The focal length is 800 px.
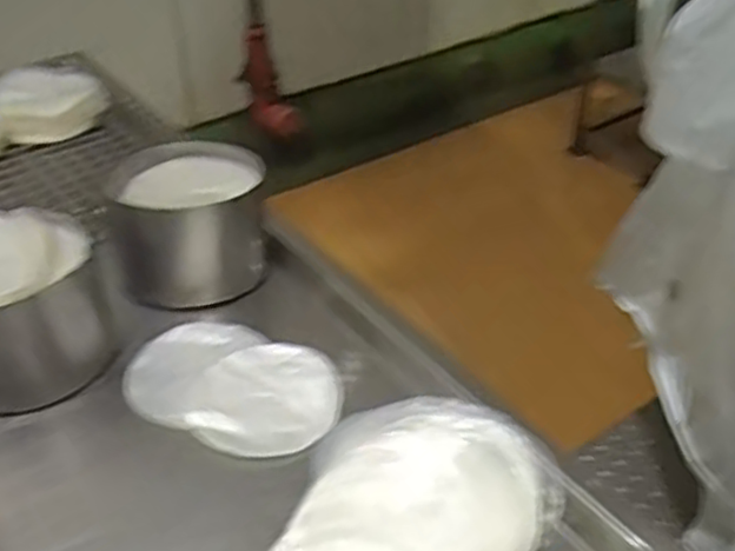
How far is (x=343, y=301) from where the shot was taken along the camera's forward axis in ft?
2.838

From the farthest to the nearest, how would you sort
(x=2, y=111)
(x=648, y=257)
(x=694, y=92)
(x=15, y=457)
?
(x=648, y=257), (x=2, y=111), (x=694, y=92), (x=15, y=457)

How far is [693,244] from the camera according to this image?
105.4 centimetres

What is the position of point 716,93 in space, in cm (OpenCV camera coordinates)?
(34.7, -18.1, 80.0)

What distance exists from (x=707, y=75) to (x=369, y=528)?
577 mm

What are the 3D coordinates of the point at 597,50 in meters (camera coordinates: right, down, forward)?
(0.788, -0.772, 2.759)

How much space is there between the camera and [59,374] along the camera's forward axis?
2.163ft

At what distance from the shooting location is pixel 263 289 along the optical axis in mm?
799

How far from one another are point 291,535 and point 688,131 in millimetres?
582

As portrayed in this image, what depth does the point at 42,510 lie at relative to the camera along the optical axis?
0.576 metres

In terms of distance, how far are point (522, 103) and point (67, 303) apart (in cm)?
237.0

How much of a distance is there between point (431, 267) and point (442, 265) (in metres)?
0.043

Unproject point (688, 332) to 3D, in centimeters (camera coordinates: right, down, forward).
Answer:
(42.6, 7.6, 106.1)

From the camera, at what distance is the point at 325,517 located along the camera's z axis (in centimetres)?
51.9

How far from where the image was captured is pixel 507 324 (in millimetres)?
2259

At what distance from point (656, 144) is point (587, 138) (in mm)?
1932

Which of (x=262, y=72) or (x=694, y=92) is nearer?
(x=694, y=92)

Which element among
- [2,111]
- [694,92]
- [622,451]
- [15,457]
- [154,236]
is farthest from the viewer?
[622,451]

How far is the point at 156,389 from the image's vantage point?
669 mm

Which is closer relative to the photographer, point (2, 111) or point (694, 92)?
point (694, 92)

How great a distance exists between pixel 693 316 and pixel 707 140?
1.008ft

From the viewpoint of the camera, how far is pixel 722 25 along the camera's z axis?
0.780 metres

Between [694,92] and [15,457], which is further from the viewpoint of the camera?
[694,92]
